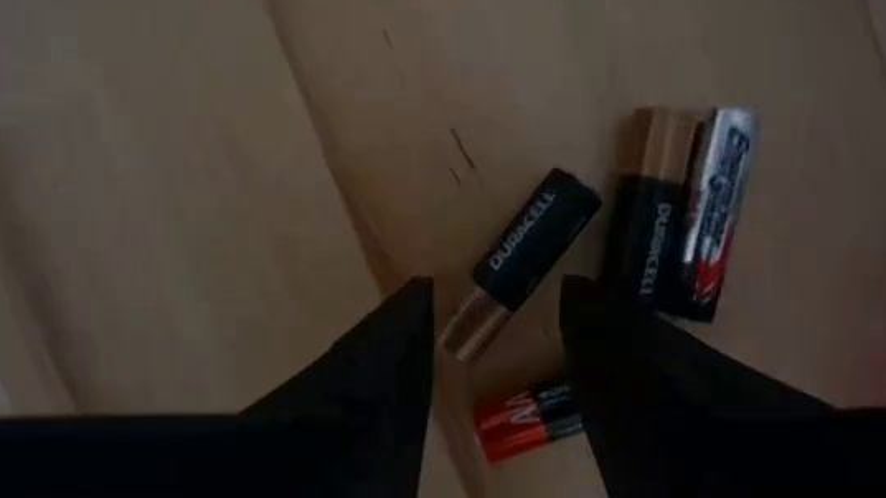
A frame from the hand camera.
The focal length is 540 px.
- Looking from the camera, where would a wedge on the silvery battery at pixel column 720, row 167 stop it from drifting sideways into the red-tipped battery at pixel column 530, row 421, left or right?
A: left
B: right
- A
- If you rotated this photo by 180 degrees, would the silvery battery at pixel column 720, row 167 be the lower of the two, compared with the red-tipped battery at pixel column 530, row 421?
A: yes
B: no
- A
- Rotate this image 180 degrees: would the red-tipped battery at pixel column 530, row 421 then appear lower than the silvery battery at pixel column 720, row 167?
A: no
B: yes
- A
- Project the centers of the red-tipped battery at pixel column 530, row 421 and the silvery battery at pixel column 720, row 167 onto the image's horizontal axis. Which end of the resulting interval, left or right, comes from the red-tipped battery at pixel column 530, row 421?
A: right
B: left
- B
